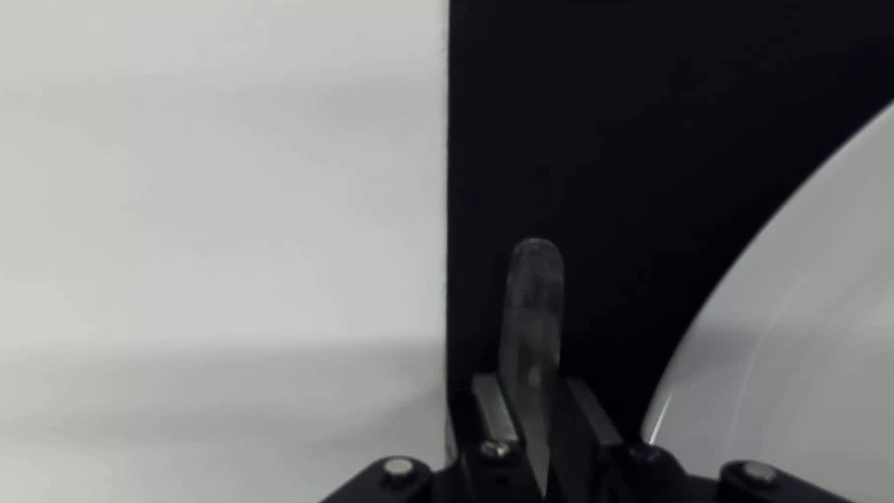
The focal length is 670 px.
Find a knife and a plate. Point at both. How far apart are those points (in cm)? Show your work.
Knife: at (534, 305), depth ≈ 15.6 cm
Plate: at (839, 213), depth ≈ 13.9 cm
Difference across the image ≈ 6.3 cm
Depth difference = 15.6 − 13.9 = 1.7 cm
Straight-line distance = √(difference across the image² + depth difference²) = √(6.3² + 1.7²) = 6.5 cm
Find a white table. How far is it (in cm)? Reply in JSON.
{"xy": [126, 232], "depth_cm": 15.0}
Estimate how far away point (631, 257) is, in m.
0.153
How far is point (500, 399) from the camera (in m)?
0.151
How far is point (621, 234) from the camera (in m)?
0.150
